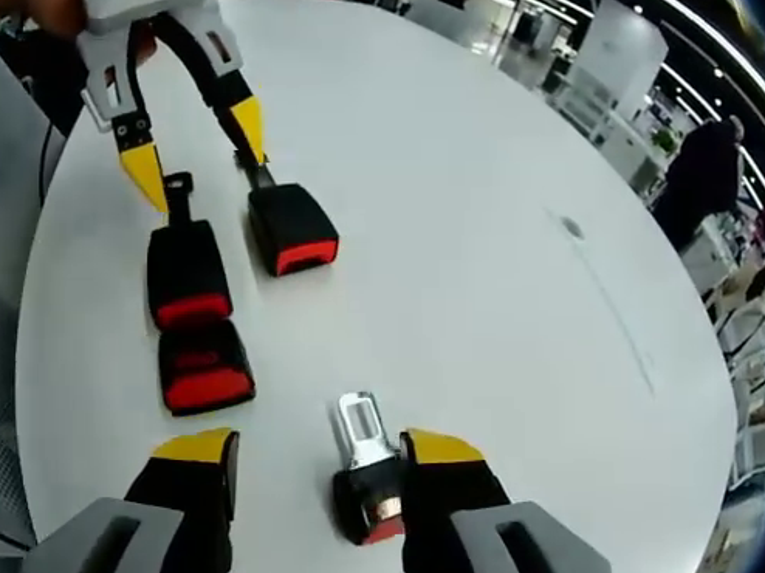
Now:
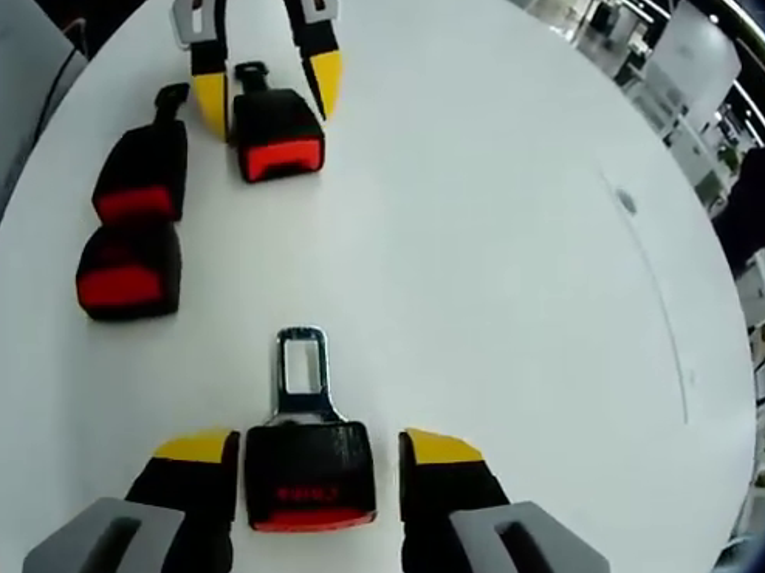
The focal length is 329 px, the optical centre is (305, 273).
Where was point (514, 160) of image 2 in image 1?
[475, 215]
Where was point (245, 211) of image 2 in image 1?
[282, 303]
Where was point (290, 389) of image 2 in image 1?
[355, 440]
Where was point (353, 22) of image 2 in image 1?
[315, 92]
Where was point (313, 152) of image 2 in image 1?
[332, 248]
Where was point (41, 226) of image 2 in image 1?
[74, 331]
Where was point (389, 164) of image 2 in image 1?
[383, 243]
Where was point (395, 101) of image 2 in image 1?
[373, 178]
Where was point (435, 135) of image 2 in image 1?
[411, 207]
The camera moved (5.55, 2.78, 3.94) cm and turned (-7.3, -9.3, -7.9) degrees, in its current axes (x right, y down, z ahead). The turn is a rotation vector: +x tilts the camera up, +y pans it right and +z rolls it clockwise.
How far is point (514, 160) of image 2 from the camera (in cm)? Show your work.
In image 1: (475, 215)
Lens distortion: too large to triangulate
Estimated depth ≈ 23.0 cm
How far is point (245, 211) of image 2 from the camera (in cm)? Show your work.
In image 1: (282, 303)
Lens distortion: small
Without the rotation = (282, 303) rotated by (7.3, 9.3, 7.9) degrees = (334, 261)
Parallax in x = 334 - 245 = 89 px
Pixels from centre = 334 - 305 = 29 px
Depth = (focal length × move right - pixels from centre × move ahead) / parallax = (329 × 5.55 - 29 × 3.94) / 89 = (1825.95 - 114.26) / 89 = 1711.69 / 89 = 19.2 cm
